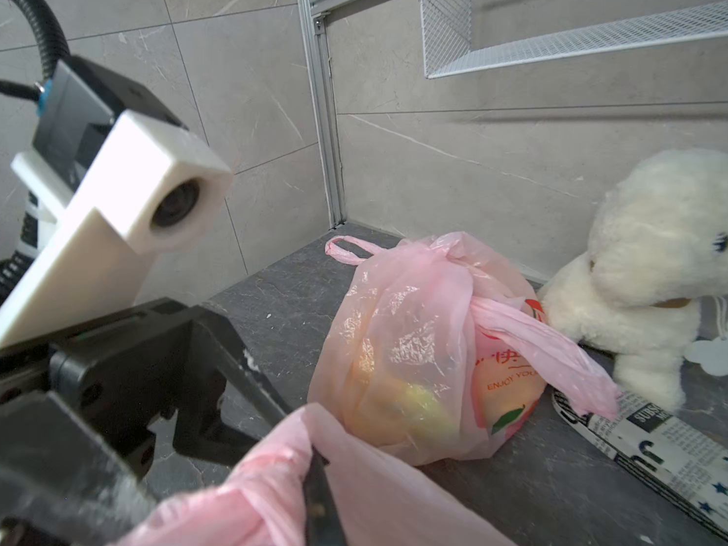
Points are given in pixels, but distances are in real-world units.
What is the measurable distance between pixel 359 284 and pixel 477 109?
0.373 meters

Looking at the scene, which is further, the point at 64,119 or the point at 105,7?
the point at 105,7

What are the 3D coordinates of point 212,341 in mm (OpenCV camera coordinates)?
(-64, 27, 127)

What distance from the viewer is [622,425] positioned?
0.318 m

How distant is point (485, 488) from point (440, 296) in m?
0.170

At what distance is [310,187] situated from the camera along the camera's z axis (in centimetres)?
80.9

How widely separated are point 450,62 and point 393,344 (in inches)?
15.06

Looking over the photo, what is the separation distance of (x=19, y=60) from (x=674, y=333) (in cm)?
80.9

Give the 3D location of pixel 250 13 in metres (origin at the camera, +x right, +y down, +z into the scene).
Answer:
(-0.217, -0.452, 0.597)

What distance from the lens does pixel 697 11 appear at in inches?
14.00

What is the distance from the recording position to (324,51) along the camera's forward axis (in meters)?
0.702

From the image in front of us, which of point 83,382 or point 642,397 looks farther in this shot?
point 642,397

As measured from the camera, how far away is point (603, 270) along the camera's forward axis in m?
0.309

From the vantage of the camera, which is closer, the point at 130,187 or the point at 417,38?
the point at 130,187

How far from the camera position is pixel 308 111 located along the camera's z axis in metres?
0.744

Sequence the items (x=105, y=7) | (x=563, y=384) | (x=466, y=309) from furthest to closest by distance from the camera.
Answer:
(x=105, y=7) > (x=466, y=309) > (x=563, y=384)

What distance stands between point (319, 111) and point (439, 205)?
34.4 centimetres

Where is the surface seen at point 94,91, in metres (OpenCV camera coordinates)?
(-0.070, -0.044, 0.075)

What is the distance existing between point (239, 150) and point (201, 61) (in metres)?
0.157

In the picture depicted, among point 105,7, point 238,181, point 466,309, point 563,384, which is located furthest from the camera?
point 238,181

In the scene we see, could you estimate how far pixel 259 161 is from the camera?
69.2cm

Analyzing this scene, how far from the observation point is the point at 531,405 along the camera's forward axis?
0.331 metres

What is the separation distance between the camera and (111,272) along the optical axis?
0.320 ft
